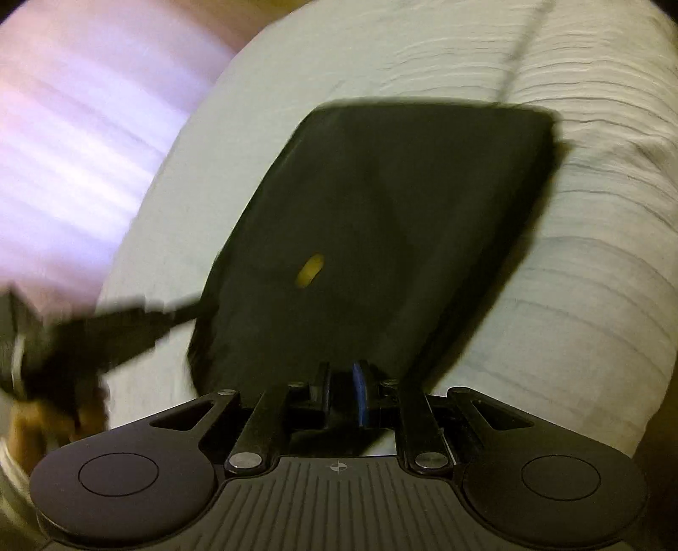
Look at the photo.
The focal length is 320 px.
Question: What distance is there between point (343, 34) and point (315, 201)?
A) 500mm B) 3320mm C) 1767mm D) 940mm
Answer: A)

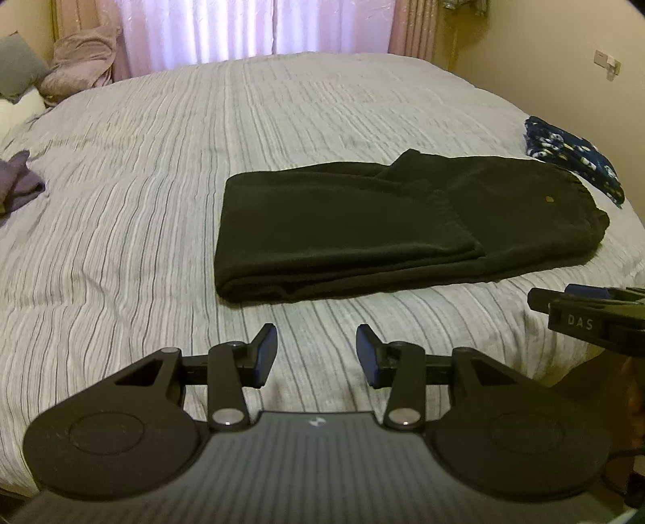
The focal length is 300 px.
Question: What distance is there between point (387, 30) and point (506, 46)?
A) 1349mm B) 831mm
Answer: B)

